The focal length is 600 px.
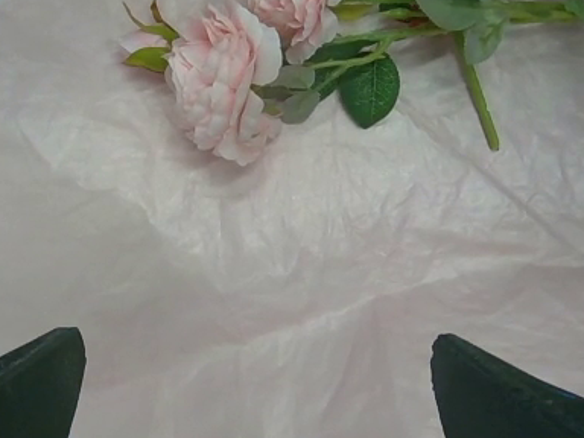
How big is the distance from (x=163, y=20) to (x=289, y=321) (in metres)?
0.18

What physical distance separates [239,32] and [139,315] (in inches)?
6.27

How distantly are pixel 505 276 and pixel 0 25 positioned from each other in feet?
1.02

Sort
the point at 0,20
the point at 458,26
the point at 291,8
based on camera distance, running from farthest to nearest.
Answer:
the point at 0,20 > the point at 458,26 > the point at 291,8

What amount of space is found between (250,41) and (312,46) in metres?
0.03

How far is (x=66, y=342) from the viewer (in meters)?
0.13

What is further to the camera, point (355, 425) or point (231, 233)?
point (231, 233)

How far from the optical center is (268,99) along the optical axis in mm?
304

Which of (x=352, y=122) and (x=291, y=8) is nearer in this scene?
(x=291, y=8)

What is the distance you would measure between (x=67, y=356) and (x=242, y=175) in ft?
0.69

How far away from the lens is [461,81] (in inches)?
13.29

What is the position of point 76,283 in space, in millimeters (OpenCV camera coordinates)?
(-119, 36, 323)

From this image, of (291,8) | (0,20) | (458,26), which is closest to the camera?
(291,8)

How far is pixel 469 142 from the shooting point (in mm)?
340

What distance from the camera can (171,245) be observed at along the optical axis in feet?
1.08

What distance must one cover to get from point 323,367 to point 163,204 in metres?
0.13

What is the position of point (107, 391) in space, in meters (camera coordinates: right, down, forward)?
(-0.104, 0.097, 0.324)

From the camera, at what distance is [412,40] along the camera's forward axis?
0.34m

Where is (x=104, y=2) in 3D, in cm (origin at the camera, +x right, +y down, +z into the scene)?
(-10.2, -11.7, 32.7)

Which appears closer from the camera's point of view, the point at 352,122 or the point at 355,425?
the point at 355,425

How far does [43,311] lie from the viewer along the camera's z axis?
1.055ft

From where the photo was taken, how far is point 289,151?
33.7cm

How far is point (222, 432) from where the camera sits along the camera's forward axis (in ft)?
1.04
